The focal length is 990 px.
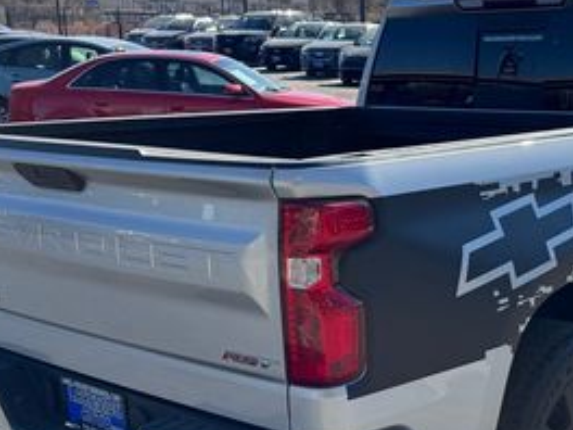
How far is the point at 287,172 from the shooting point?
7.87ft

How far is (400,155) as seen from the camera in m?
2.63

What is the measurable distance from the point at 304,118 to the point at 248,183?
2.61m

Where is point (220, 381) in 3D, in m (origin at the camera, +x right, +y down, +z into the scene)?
(-0.17, 0.44, 2.66)

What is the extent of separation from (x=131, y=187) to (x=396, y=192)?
733 millimetres

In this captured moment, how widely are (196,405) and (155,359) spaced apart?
190 millimetres

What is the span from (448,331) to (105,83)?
1160 centimetres

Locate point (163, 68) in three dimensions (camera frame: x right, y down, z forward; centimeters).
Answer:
(-157, -191, 1372)

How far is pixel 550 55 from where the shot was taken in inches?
171

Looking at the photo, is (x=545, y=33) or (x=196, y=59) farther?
(x=196, y=59)

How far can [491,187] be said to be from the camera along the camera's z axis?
2.77m

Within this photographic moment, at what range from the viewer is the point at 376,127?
5060 mm

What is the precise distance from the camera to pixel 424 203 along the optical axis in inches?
102

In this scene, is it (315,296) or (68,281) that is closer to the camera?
(315,296)

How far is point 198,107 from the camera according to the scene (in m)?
13.1

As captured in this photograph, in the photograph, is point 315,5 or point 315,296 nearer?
point 315,296

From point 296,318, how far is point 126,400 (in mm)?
796

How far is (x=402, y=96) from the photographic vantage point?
5018 mm

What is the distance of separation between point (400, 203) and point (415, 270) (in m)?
0.18

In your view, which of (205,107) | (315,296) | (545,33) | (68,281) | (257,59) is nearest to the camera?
(315,296)

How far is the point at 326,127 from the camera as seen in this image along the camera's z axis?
16.7ft

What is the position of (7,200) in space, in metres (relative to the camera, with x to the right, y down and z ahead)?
(-0.85, -0.04, 3.24)

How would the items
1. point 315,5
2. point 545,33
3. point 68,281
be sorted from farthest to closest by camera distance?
point 315,5 > point 545,33 > point 68,281
